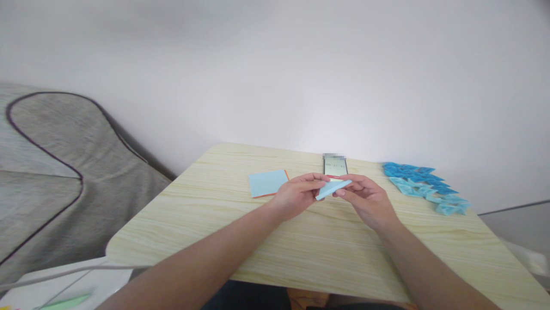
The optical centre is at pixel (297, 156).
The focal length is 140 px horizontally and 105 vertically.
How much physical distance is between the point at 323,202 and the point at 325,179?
0.312 feet

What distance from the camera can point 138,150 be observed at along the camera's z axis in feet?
1.828

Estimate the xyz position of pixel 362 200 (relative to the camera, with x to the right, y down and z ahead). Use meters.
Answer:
(0.114, 0.103, 0.239)

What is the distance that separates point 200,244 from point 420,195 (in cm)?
53.3

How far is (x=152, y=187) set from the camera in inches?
24.18

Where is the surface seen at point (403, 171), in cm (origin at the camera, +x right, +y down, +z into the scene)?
(35.2, 6.6, 45.1)

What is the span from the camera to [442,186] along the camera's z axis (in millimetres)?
422

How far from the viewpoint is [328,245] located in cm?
26.8

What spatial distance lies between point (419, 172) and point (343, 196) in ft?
1.284

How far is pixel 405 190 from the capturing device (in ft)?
1.296

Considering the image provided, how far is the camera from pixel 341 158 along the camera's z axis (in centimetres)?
45.8

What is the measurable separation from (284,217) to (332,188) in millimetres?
112

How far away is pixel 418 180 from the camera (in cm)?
42.9

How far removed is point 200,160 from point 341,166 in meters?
0.428

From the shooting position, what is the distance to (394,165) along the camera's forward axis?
0.470 meters

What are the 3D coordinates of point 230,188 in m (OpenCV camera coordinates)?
(-0.167, 0.106, 0.337)

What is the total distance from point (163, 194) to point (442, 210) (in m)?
0.691

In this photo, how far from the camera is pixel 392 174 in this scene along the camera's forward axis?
43.4 centimetres
